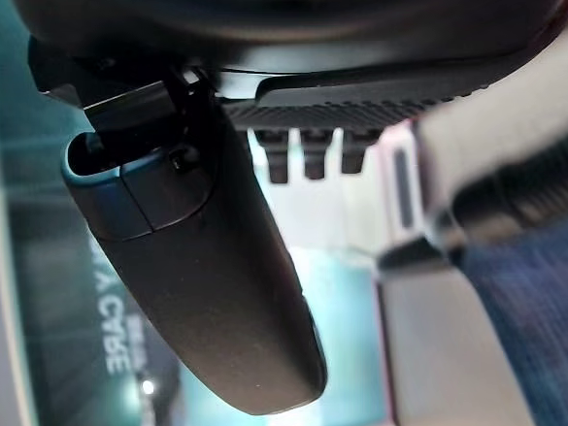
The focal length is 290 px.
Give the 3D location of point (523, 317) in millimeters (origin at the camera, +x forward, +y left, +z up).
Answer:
(172, -139, -61)

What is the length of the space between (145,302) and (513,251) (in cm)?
19.1

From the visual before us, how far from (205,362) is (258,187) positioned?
51 millimetres

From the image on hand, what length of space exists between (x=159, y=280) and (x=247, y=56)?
5.2cm

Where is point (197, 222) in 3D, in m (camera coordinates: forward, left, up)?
(0.063, 0.019, -0.002)

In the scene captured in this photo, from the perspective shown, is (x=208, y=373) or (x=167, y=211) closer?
(x=167, y=211)

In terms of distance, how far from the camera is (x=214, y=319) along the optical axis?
74 mm

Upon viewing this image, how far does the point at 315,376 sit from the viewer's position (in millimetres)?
92

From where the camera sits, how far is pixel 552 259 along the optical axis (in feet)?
0.553

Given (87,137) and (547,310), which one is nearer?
(87,137)

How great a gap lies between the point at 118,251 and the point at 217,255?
0.071 ft

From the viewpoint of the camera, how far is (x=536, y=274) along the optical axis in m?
0.170

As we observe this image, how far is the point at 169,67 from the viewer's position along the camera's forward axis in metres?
0.055

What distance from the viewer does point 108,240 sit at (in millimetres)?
63

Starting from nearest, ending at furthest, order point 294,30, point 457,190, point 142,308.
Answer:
1. point 294,30
2. point 142,308
3. point 457,190

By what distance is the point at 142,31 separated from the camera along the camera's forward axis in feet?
0.159

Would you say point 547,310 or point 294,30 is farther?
point 547,310

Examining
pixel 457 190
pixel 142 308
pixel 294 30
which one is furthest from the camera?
pixel 457 190

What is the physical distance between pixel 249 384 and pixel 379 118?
0.278ft

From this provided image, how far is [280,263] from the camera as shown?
78 mm

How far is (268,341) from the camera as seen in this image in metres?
0.080

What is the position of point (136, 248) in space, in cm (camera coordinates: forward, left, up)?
(6.4, 3.3, -0.8)

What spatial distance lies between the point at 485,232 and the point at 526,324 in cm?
8.5
